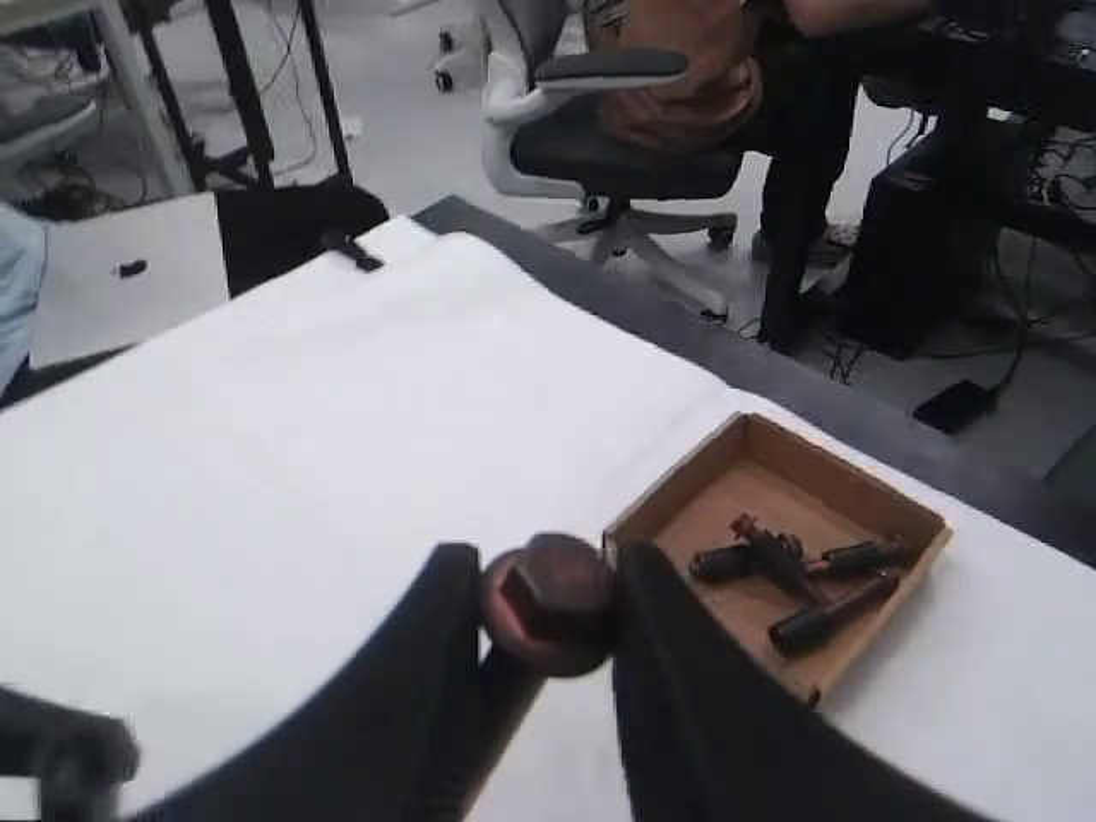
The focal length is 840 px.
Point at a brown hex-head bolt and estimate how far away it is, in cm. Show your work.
Position in the image: (545, 589)
Edges: (548, 533), (548, 675)
Apparent size = 675 − 533 = 142 px
True size ≈ 1.8 cm
Depth = focal length × true size ÷ apparent size = 840 × 1.8 ÷ 142 = 10.6 cm
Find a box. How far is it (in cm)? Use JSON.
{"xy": [759, 470], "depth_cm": 59.8}
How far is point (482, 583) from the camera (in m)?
0.11
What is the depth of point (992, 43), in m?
1.14
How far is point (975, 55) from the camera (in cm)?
116.4
